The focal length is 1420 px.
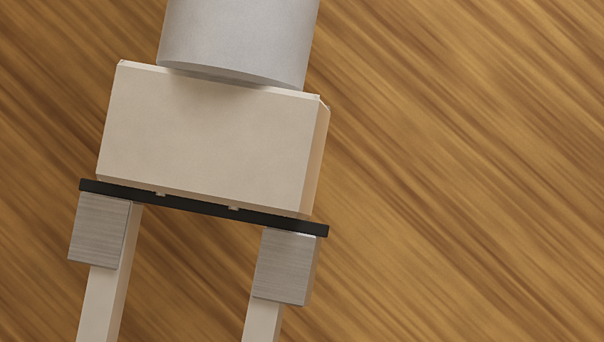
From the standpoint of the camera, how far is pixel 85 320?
2.134 ft

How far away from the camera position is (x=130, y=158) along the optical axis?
63.8 cm

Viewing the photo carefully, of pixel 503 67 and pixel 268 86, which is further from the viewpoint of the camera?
pixel 503 67

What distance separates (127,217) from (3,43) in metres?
0.21

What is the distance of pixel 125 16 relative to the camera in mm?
819

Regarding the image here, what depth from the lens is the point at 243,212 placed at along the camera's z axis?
64.9 centimetres

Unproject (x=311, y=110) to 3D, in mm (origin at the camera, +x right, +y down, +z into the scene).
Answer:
(4, -27, 629)

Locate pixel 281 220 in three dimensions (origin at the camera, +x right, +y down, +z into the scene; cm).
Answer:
(-0.9, 2.3, 64.7)

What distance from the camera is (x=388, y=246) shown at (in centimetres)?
79.8

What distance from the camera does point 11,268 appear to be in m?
0.80

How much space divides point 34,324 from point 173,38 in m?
0.23

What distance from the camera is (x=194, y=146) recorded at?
0.64m

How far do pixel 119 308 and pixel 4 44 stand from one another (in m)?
0.22

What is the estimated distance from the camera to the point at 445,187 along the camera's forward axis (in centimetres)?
80.3

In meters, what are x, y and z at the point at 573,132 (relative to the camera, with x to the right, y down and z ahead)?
(0.155, -0.022, 0.808)

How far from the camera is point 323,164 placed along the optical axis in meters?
0.81

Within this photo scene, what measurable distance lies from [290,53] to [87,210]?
118mm

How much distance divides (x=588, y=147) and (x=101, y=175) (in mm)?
304

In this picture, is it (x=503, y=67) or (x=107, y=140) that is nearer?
(x=107, y=140)

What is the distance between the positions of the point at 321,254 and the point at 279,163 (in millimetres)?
177

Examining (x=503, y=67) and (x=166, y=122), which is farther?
(x=503, y=67)
